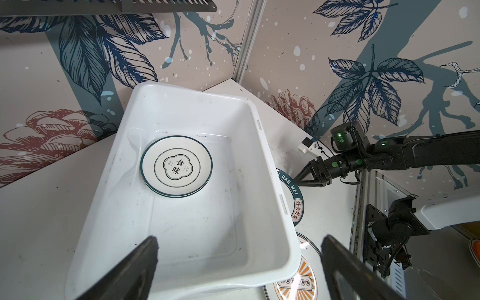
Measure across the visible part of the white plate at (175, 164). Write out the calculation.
Real span: about 17.0 cm
Edges: (176, 135), (176, 197)
Span in the image = 197 - 135 = 62 px
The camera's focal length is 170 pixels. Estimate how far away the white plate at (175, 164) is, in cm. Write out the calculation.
Distance = focal length * real span / span in the image = 170 * 17.0 / 62 = 46.6 cm
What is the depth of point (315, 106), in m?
0.744
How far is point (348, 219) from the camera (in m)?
0.542
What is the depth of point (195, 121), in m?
0.527
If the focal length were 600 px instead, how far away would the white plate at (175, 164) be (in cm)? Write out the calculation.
Distance = focal length * real span / span in the image = 600 * 17.0 / 62 = 164.5 cm
